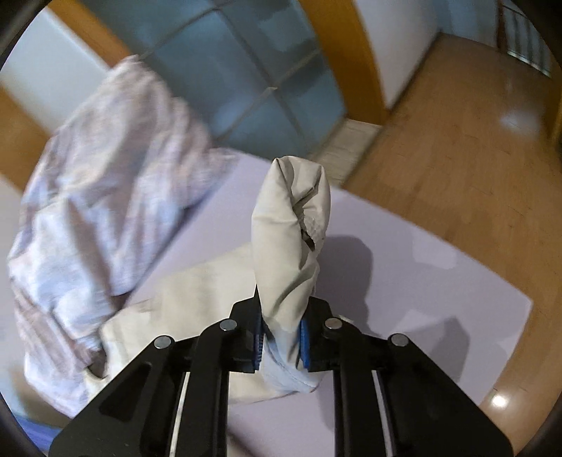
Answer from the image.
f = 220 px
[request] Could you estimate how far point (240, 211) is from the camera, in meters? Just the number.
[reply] 0.239
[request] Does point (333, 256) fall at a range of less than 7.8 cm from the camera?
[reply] No.
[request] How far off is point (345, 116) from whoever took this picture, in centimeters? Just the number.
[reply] 132.2
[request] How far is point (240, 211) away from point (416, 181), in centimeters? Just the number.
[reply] 104.1
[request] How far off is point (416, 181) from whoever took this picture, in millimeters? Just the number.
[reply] 940
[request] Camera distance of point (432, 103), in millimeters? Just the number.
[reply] 1084
